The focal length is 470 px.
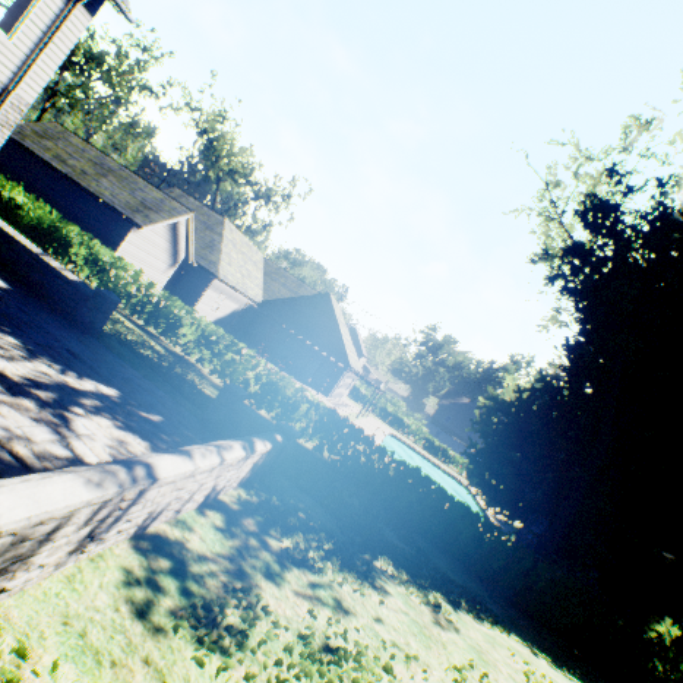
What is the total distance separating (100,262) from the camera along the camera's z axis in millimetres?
20255

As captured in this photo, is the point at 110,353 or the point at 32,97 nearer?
the point at 110,353

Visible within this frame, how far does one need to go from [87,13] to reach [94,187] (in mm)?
15095

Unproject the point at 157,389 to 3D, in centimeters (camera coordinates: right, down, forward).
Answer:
(-383, 100, 972)

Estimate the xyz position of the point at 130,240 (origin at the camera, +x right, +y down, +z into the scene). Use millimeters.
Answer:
(-10994, -5261, 24328)

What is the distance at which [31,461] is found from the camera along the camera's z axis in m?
4.89

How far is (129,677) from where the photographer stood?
3397 mm

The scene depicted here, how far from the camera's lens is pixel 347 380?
151 ft

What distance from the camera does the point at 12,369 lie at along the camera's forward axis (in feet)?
21.3

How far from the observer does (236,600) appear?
5044 mm

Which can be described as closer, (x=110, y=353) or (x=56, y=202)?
(x=110, y=353)

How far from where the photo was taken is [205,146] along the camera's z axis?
54878mm

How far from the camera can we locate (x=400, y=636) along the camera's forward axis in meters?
6.72

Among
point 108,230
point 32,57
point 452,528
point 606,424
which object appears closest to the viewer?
point 32,57

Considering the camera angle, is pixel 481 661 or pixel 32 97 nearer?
pixel 481 661

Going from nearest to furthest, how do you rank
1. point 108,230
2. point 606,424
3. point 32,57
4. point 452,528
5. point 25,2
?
point 32,57 → point 25,2 → point 452,528 → point 606,424 → point 108,230

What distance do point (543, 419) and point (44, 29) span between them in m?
23.2

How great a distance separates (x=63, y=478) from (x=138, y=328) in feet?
53.4

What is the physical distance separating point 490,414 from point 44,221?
2377 cm

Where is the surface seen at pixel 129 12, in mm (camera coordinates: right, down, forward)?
(-5457, -8458, 11929)

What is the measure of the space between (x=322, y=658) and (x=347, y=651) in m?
0.60

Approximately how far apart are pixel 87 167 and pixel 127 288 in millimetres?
10156

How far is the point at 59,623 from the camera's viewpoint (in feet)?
11.3
